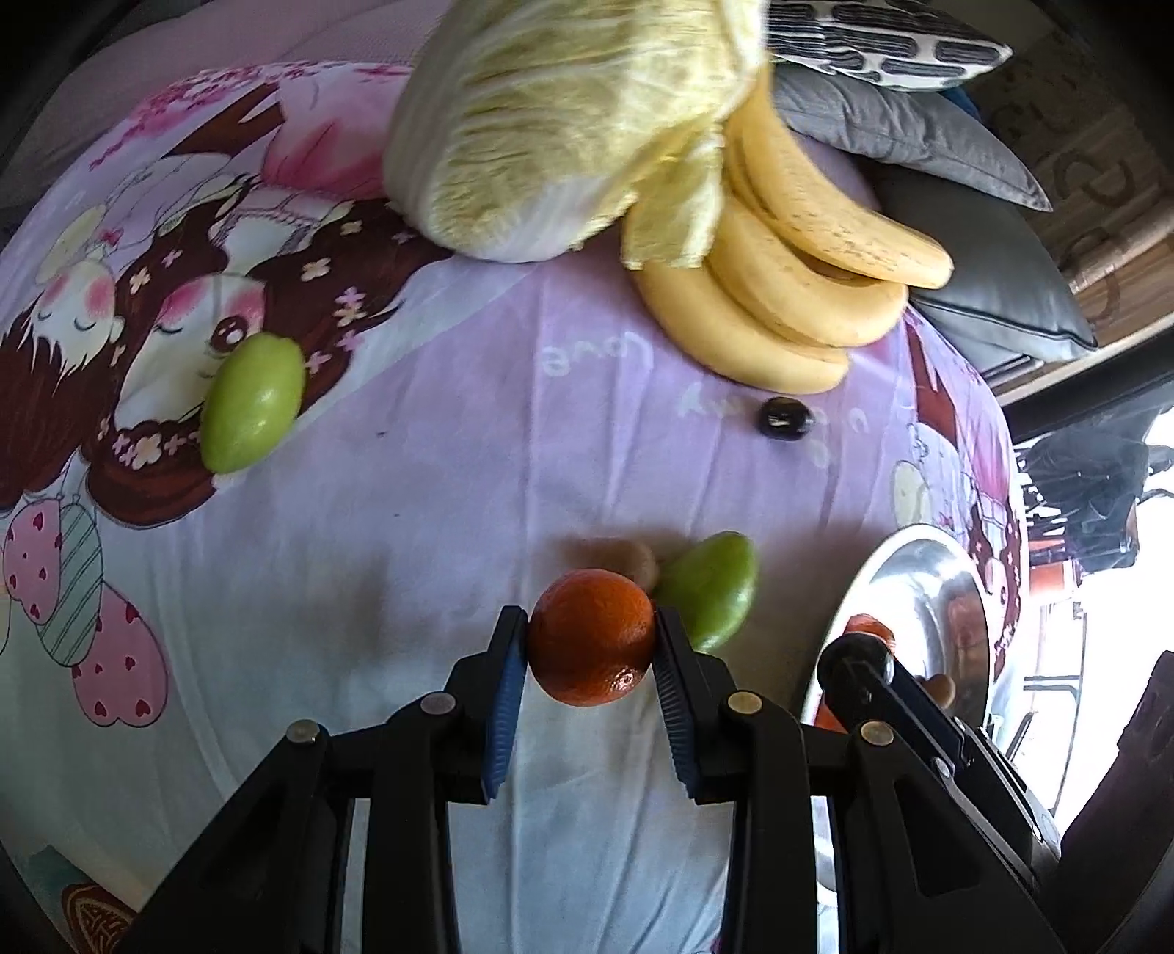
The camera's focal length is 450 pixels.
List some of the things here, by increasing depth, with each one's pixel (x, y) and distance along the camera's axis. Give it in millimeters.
green fruit: [255, 396], 117 mm
green fruit: [712, 587], 157 mm
brown round nut: [633, 560], 160 mm
yellow banana bunch: [795, 274], 166 mm
dark round fruit: [779, 417], 201 mm
silver metal bowl: [919, 583], 230 mm

